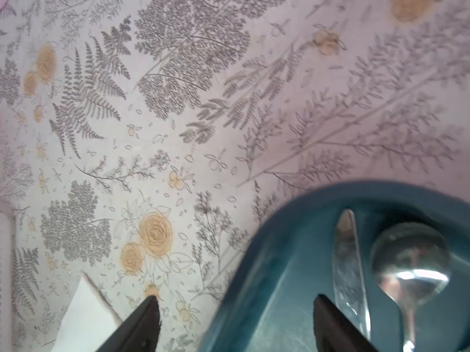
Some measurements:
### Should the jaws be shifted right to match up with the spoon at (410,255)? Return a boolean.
true

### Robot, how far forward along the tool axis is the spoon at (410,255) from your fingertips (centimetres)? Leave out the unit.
2.0

